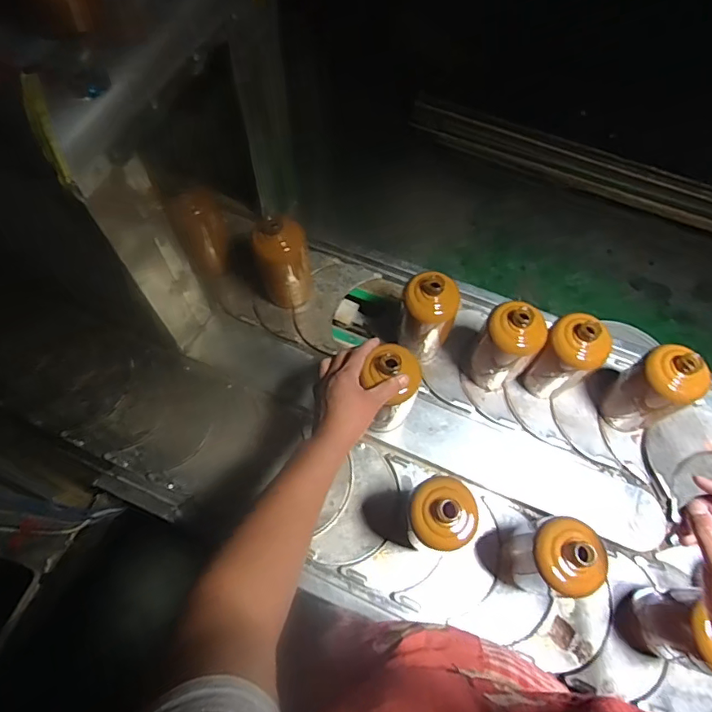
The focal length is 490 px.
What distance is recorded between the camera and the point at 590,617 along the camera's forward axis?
67.7 centimetres

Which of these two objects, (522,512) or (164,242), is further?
(522,512)

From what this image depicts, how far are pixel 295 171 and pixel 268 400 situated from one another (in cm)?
42.8

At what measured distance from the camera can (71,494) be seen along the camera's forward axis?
29.72 inches

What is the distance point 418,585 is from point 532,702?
1.283 feet

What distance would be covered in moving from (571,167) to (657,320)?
622mm

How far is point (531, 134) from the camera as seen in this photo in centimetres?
173.6

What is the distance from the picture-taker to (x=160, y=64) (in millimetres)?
498

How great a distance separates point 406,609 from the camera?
26.32 inches

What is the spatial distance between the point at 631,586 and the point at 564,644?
0.387 ft

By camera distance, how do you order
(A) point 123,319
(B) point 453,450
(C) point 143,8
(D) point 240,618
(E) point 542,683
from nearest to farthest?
1. (D) point 240,618
2. (E) point 542,683
3. (C) point 143,8
4. (B) point 453,450
5. (A) point 123,319

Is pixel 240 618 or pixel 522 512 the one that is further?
pixel 522 512

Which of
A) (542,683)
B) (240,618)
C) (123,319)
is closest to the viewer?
(240,618)

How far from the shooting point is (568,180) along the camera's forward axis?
5.831 feet

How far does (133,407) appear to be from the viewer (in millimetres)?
777

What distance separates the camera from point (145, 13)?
21.29 inches

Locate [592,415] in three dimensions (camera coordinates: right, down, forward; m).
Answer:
(0.377, 0.094, 0.792)

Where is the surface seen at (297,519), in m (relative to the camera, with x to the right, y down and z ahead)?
(-0.054, 0.150, 0.469)

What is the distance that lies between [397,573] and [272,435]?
261 millimetres

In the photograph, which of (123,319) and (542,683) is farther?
(123,319)

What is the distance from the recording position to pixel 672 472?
74.8 cm

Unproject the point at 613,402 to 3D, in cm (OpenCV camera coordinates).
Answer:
(41.1, 7.3, 79.2)

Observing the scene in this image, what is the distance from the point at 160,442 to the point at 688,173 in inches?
70.82
